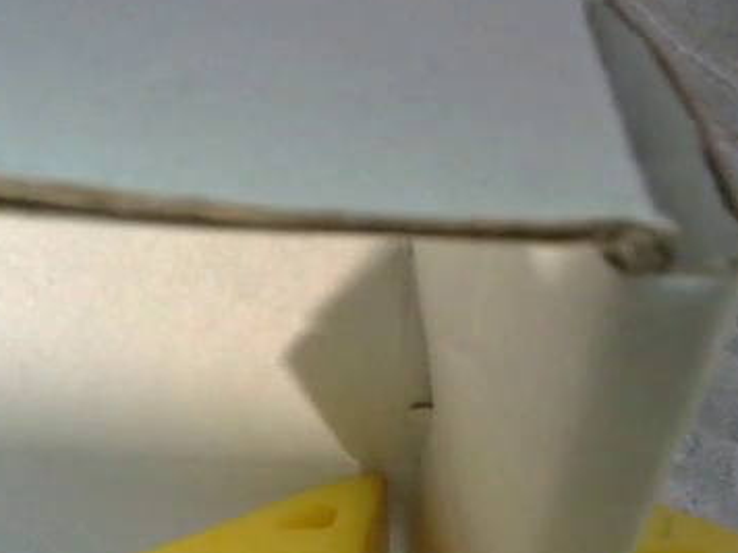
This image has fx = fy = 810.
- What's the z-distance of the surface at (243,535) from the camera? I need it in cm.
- The z-distance from the camera to the surface at (243,535) is 7.9cm.
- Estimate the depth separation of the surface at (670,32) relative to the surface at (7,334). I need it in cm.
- Relative to the surface at (7,334), the surface at (670,32) is further back by 28.3cm.
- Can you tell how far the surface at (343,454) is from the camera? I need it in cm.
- The distance between the lens and the surface at (343,454) is 9.7cm.
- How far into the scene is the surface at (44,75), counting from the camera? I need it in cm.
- The camera is separated from the surface at (44,75) by 6.6cm.
